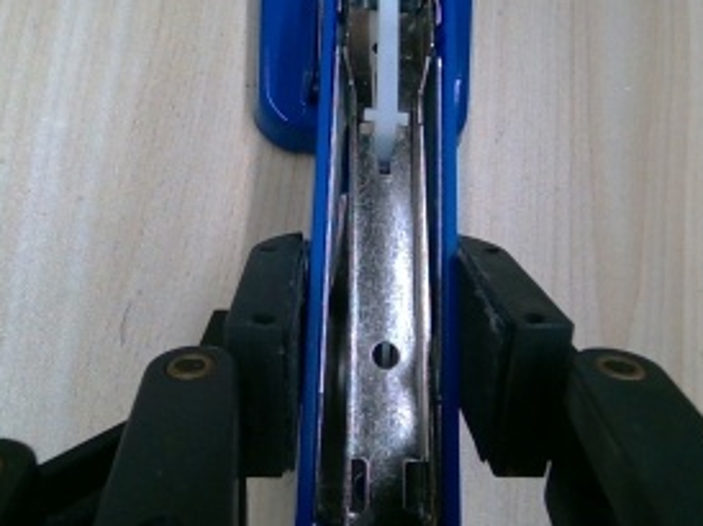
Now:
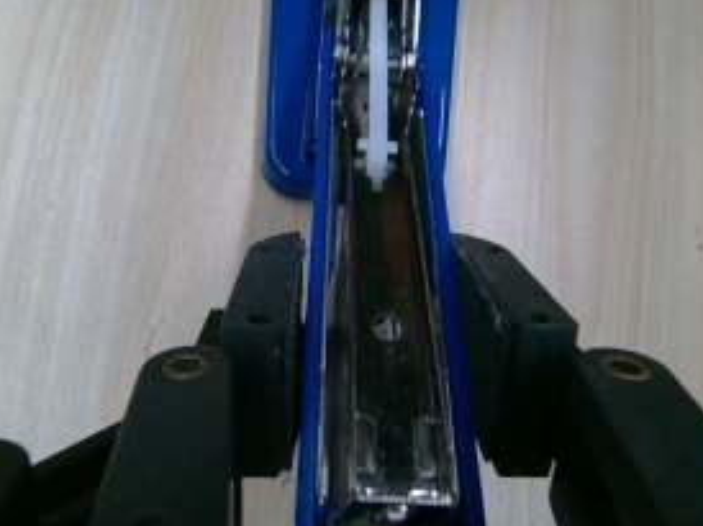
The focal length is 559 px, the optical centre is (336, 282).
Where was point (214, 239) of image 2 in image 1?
[199, 199]
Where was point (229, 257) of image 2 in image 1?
[218, 220]
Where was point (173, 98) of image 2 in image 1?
[147, 36]
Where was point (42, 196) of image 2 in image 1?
out of view
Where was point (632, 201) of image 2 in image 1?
[670, 154]
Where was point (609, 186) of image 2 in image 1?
[644, 137]
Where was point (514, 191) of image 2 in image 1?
[541, 143]
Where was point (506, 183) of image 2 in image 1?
[532, 134]
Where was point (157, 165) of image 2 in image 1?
[130, 113]
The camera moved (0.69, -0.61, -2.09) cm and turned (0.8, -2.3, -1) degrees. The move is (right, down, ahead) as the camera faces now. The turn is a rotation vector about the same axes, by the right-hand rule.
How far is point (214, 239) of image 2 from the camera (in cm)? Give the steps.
In image 1: (199, 199)
Lens distortion: small
Without the rotation = (199, 199) rotated by (-0.8, 2.3, 1) degrees = (224, 206)
Parallax in y = 206 - 239 = -33 px
Pixels from centre = 206 - 282 = -76 px
Depth = (focal length · move down - pixels from centre · move ahead) / parallax = (559 · (-0.61) - (-76) · (-2.09)) / (-33) = (-340.99 - 158.84) / (-33) = -499.83 / (-33) = 15.1 cm
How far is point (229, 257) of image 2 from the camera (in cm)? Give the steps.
In image 1: (218, 220)
Lens distortion: small
Without the rotation = (218, 220) rotated by (-0.8, 2.3, 1) degrees = (242, 226)
Parallax in y = 226 - 257 = -31 px
Pixels from centre = 226 - 282 = -56 px
Depth = (focal length · move down - pixels from centre · move ahead) / parallax = (559 · (-0.61) - (-56) · (-2.09)) / (-31) = (-340.99 - 117.04) / (-31) = -458.03 / (-31) = 14.8 cm
